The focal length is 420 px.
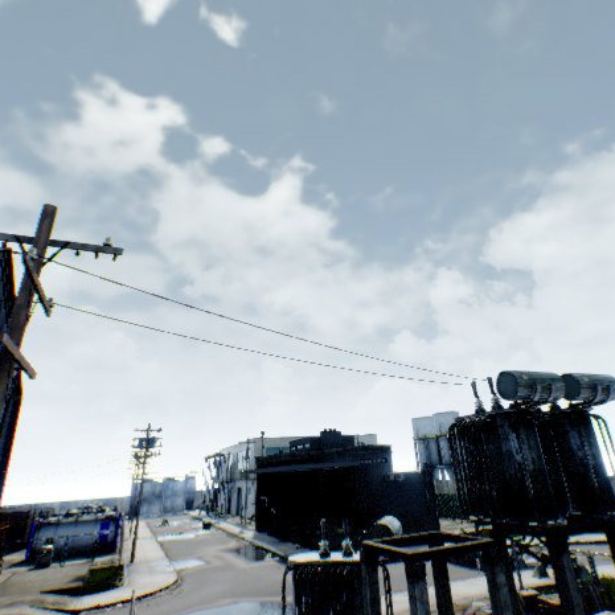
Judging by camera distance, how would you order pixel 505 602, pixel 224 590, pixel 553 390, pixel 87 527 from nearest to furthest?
pixel 505 602
pixel 553 390
pixel 224 590
pixel 87 527

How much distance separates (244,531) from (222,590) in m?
25.6

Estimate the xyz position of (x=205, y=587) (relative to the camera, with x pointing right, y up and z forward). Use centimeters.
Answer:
(-559, -1568, 2625)

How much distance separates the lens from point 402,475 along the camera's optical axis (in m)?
38.2

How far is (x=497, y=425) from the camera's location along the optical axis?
1220 centimetres

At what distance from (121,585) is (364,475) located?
18707 millimetres

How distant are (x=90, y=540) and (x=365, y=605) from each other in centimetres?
3895

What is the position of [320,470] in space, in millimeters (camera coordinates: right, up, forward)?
(1271, -12850, 35555)

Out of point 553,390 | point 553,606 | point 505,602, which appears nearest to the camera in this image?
point 505,602

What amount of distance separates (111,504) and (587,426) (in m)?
89.8

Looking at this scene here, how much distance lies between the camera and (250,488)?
62.6 metres

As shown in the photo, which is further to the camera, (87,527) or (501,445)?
(87,527)

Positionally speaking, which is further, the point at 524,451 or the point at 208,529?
the point at 208,529

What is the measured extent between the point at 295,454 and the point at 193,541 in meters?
13.4

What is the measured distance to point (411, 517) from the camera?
1445 inches

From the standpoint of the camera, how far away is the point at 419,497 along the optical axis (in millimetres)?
38585

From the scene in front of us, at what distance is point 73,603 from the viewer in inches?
949

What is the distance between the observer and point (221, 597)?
78.7ft

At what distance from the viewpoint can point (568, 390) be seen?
12.4m

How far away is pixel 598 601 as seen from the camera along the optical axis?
48.4ft

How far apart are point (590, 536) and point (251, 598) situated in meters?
24.4

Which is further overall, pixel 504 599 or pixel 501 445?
pixel 501 445

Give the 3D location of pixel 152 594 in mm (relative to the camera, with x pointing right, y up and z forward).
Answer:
(-8275, -15480, 25554)
